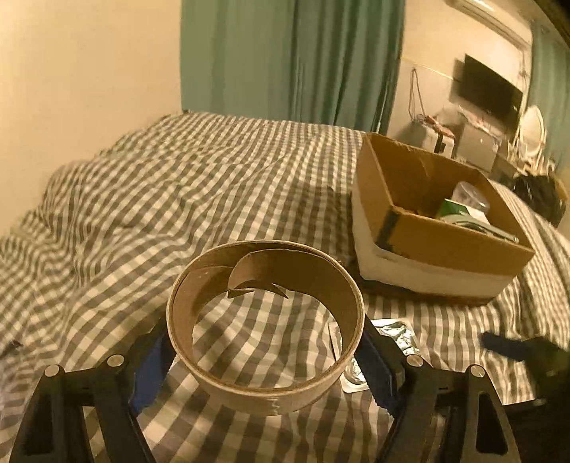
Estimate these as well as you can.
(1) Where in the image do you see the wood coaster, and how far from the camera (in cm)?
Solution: not in this picture
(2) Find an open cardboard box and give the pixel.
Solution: (432, 220)
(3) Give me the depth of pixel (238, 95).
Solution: ~109.3 centimetres
